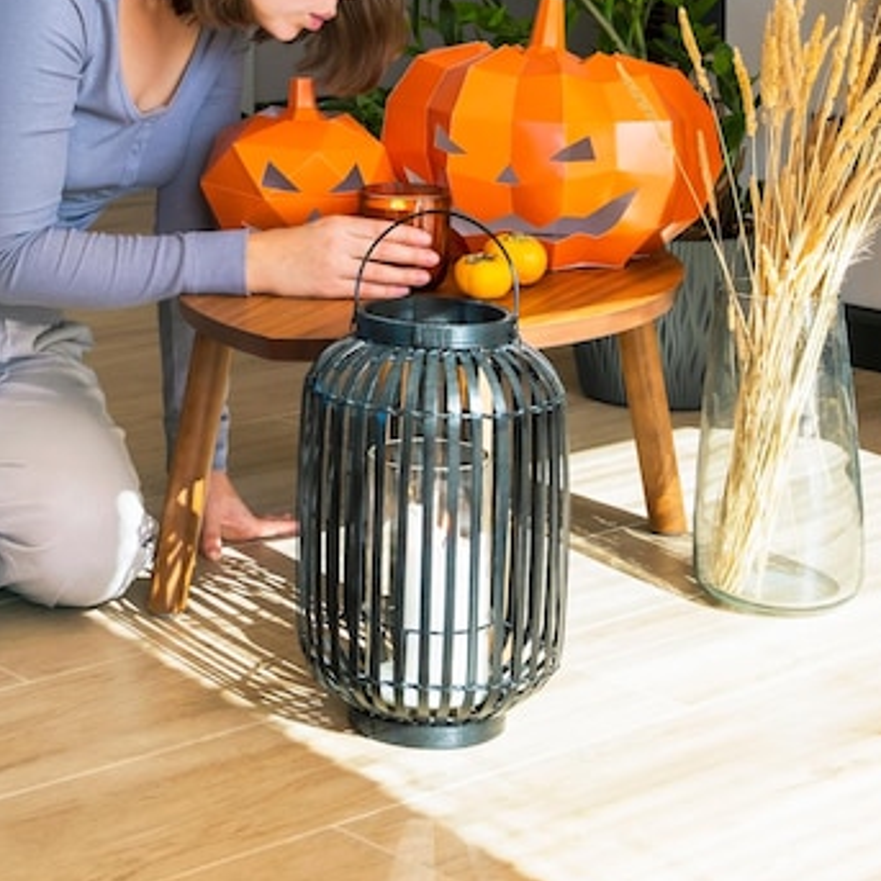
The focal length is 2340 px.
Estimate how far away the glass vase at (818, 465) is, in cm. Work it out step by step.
Edges: (722, 293), (722, 603)
True span ≈ 33.1 cm
Span in pixels = 603 - 293 = 310 px
Distance from the camera = focal length * true span / span in pixels = 2340 * 33.1 / 310 = 249.9 cm
